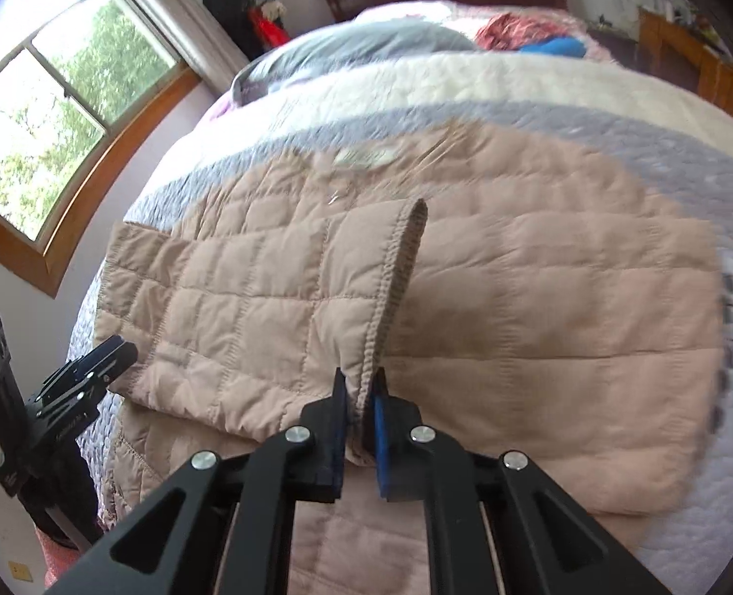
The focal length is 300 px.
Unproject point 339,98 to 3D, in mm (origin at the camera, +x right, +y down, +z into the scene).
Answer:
(-39, -296, 376)

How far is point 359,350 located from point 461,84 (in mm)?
366

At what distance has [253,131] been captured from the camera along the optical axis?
0.427 metres

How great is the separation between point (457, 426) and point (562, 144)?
253 mm

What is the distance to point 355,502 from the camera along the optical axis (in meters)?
0.147

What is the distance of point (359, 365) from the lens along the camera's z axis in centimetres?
12.0

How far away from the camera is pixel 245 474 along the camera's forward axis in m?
0.066

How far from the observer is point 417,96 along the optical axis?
313 mm

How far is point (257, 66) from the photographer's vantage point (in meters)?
0.683

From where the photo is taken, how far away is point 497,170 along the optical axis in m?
0.208

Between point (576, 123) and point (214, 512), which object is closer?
point (214, 512)

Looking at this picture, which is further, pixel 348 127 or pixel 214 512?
pixel 348 127

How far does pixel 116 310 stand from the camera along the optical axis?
9.25 inches

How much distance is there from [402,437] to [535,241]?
145 mm

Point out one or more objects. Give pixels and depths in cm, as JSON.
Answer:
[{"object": "jacket", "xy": [556, 326], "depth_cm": 13.2}]

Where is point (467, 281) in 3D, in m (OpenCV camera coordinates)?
(0.056, -0.009, 0.161)

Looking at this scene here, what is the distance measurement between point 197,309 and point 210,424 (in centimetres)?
10.4

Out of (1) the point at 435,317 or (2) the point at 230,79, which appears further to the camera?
(2) the point at 230,79
